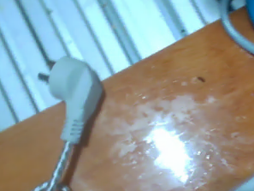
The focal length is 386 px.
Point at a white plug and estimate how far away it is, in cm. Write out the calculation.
Pixel: (75, 92)
Endpoints: (69, 57), (84, 125)
Apparent size = sqrt((84 - 69)^2 + (125 - 57)^2) = 70 px
True size ≈ 5.4 cm
Distance = focal length * true size / apparent size = 386 * 5.4 / 70 = 29.8 cm
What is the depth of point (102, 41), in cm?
33.7
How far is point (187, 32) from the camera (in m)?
0.331
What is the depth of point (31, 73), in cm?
33.9
